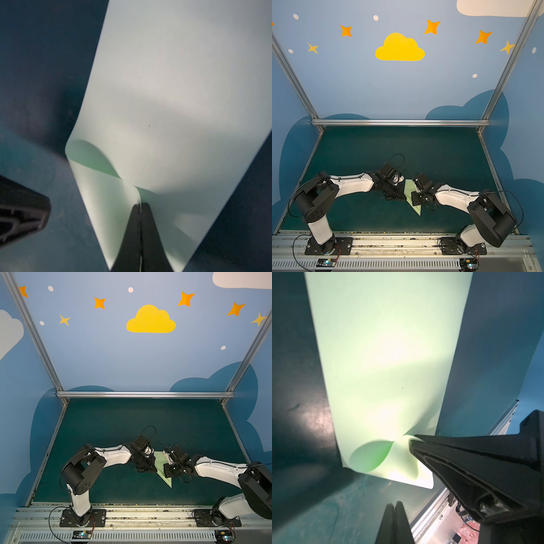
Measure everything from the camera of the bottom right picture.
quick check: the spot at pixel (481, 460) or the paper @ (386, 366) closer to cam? The paper @ (386, 366)
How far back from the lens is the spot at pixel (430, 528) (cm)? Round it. 31 centimetres
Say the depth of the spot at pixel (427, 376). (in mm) 113 millimetres
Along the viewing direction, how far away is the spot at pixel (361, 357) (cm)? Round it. 7 centimetres
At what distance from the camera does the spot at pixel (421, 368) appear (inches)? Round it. 4 inches
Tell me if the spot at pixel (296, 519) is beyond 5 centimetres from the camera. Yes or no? Yes
